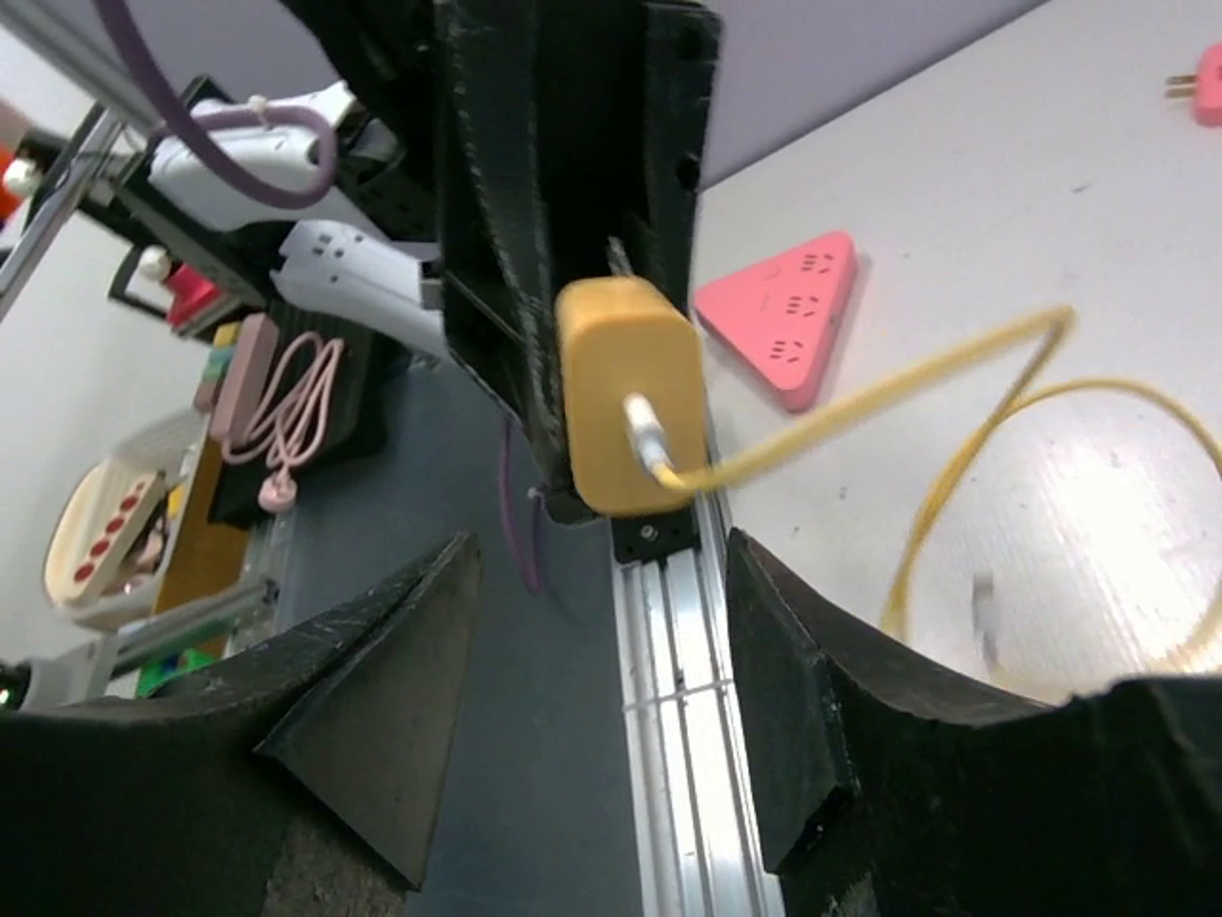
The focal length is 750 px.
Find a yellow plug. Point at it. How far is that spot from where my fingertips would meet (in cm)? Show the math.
Where the fingertips would meet: at (599, 547), depth ≈ 14.9 cm
Yellow plug: at (625, 342), depth ≈ 14.6 cm
Forward = object depth − fingertip depth = 14.6 − 14.9 = -0.3 cm
Right of the fingertips ≈ 0.5 cm
Down from the fingertips ≈ -4.0 cm
Total distance = √(forward² + right² + down²) = √((-0.3)² + 0.5² + (-4.0)²) = 4.0 cm
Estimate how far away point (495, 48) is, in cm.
18.3
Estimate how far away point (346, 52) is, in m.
0.256
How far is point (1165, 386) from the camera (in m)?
0.442
